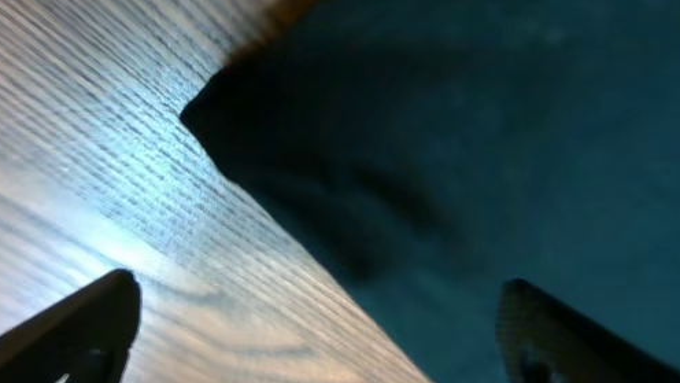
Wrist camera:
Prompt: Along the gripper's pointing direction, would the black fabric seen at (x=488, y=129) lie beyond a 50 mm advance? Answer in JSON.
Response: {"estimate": false}

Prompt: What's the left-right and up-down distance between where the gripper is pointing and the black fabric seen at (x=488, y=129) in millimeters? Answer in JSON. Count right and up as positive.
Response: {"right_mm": 45, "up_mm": 23}

